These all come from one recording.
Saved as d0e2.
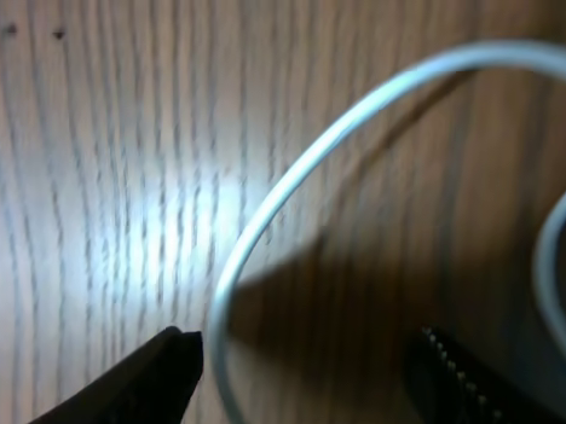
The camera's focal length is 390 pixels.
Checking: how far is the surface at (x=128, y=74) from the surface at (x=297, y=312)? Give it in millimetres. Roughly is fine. 76 millimetres
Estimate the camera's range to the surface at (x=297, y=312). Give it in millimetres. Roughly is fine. 104 millimetres
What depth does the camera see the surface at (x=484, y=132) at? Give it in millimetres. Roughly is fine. 87 millimetres
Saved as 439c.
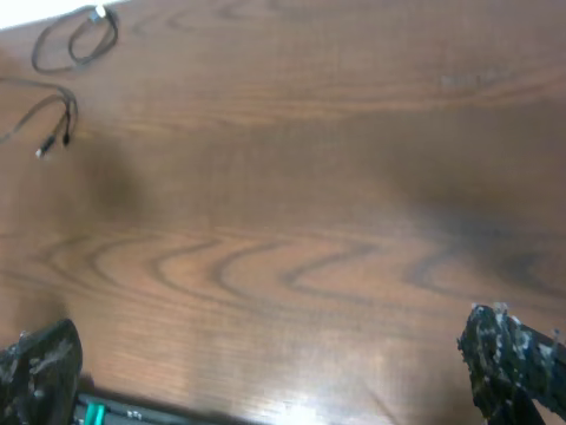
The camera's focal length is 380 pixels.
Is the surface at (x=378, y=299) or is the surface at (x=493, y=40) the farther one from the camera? the surface at (x=493, y=40)
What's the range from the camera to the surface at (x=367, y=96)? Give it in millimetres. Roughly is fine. 520 millimetres
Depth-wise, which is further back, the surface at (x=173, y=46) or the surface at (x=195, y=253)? the surface at (x=173, y=46)
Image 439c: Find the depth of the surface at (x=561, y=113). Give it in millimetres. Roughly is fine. 441 millimetres
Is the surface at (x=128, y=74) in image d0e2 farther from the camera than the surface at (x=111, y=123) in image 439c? no
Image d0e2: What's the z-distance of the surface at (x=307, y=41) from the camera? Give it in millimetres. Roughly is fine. 93 millimetres
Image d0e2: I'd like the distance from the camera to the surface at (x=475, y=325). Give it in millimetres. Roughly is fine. 94 millimetres
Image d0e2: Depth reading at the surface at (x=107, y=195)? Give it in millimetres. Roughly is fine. 111 millimetres
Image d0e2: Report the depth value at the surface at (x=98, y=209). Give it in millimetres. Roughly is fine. 113 millimetres
